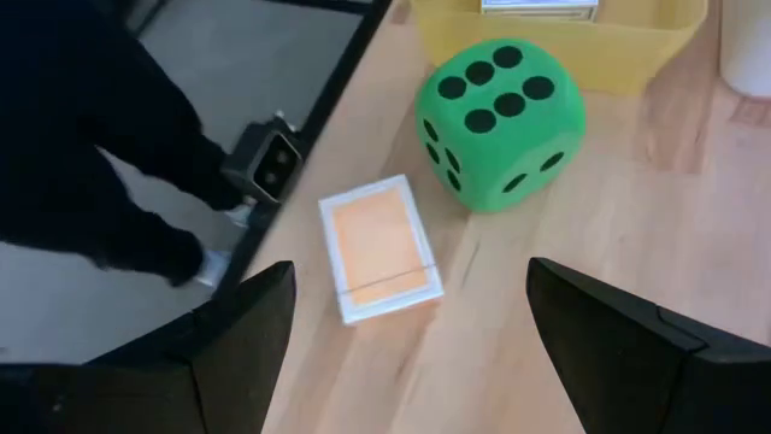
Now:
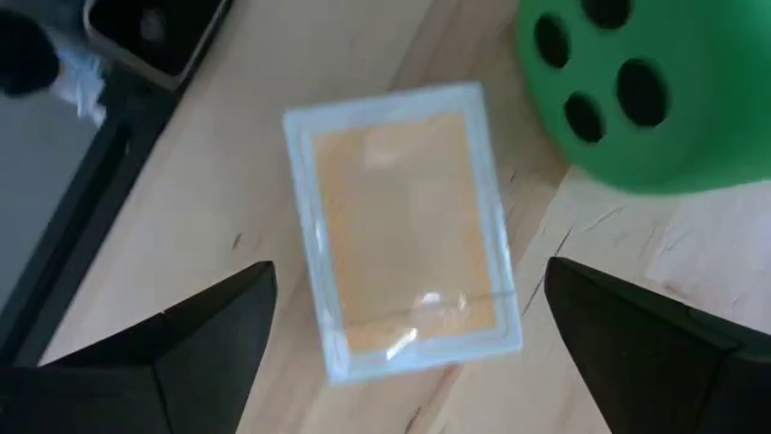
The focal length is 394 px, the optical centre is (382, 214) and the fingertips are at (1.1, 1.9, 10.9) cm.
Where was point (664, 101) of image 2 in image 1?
[458, 164]
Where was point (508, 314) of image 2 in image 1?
[432, 276]
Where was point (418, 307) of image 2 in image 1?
[386, 277]
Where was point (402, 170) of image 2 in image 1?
[374, 217]
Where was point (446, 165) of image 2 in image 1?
[394, 211]
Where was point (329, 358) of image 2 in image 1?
[343, 309]
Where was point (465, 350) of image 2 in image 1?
[413, 297]
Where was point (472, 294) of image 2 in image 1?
[413, 268]
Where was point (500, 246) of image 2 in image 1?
[423, 244]
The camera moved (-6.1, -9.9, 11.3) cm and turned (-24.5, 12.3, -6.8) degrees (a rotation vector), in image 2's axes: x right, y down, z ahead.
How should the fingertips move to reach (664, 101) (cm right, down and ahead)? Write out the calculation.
Same point in image 1: (458, 164)
Lens distortion: small
With the camera's turn undone = (458, 164) rotated by (24.5, -12.3, 6.8) degrees = (394, -20)
Disparity in x = 394 - 664 = -270 px
Pixels from centre = 394 - 382 = 12 px
Depth = (focal length · move right - pixels from centre · move ahead) / disparity = (394 · (-6.1) - 12 · 11.3) / (-270) = (-2403.4 - 135.6) / (-270) = -2539 / (-270) = 9.4 cm
Right of the camera = (x - centre x) · depth / focal length = (664 - 382) · 9.4 / 394 = 6.7 cm
Down from the camera = (y - centre y) · depth / focal length = (101 - 214) · 9.4 / 394 = -2.7 cm
From the fingertips = (right, down, depth) - fingertips = (6.7, -2.7, 9.4) - (1.1, 1.9, 10.9) = (5.6, -4.6, -1.5) cm
Between the fingers? no
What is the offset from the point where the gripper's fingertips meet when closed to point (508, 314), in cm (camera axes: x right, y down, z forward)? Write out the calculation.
Same point in image 1: (432, 276)
Lens distortion: small
With the camera's turn undone = (432, 276) rotated by (24.5, -12.3, 6.8) degrees = (349, 105)
Disparity in y = 105 - 314 = -209 px
Pixels from centre = 105 - 214 = -109 px
Depth = (focal length · move down - pixels from centre · move ahead) / disparity = (394 · (-9.9) - (-109) · 11.3) / (-209) = (-3900.6 - (-1231.7)) / (-209) = -2668.9 / (-209) = 12.8 cm
Right of the camera = (x - centre x) · depth / focal length = (508 - 382) · 12.8 / 394 = 4.1 cm
Down from the camera = (y - centre y) · depth / focal length = (314 - 214) · 12.8 / 394 = 3.2 cm
From the fingertips = (right, down, depth) - fingertips = (4.1, 3.2, 12.8) - (1.1, 1.9, 10.9) = (3.0, 1.3, 1.9) cm
Between the fingers? no
